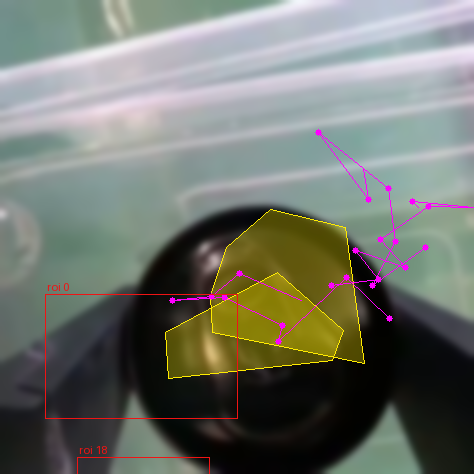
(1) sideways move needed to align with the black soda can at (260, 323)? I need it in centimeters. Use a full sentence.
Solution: I need to move sideways to line up with the black soda can at (260, 323), and the move is 0.3 centimeters to the left.
